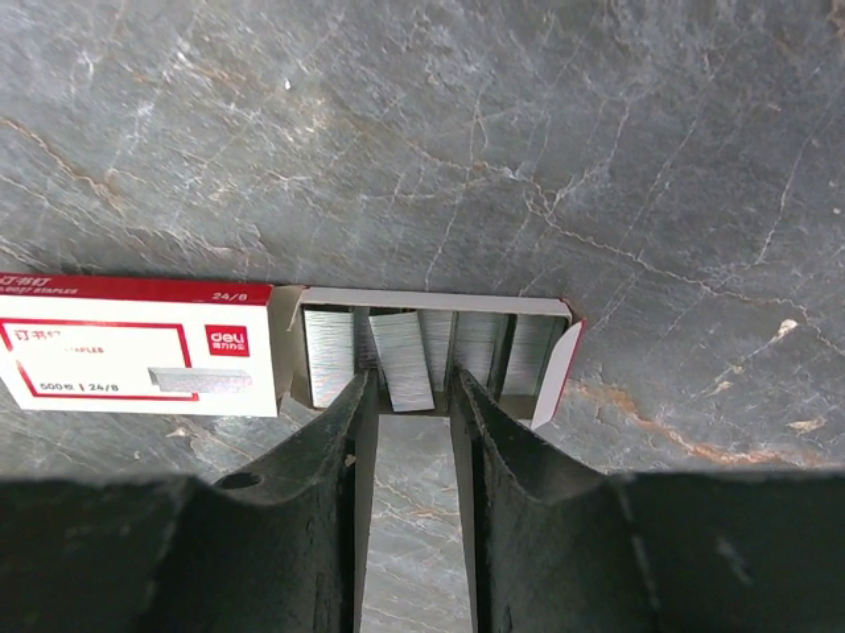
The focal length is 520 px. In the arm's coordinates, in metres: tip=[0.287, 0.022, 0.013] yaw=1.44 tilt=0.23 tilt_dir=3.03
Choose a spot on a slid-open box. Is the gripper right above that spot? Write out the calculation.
Slid-open box: at (93, 343)
Where the gripper would land: (412, 374)
Offset right in the image ≈ -0.079 m
Offset up in the image ≈ 0.022 m
Image right, in the arm's axes = (cos(yaw), sin(yaw)) = (cos(1.44), sin(1.44)) = (0.130, 0.991)
Image up, in the arm's axes = (-sin(yaw), cos(yaw)) = (-0.991, 0.130)
Move = offset right × image right + offset up × image up = -0.079 × (0.130, 0.991) + 0.022 × (-0.991, 0.130) = (-0.032, -0.075) m
Goal = tip + move = (0.287, 0.022) + (-0.032, -0.075) = (0.255, -0.053) m
Distance to move = √((-0.032)² + (-0.075)²) = 0.082 m
Lined up (within 0.02 m)? 0.082 ≥ 0.02, so no
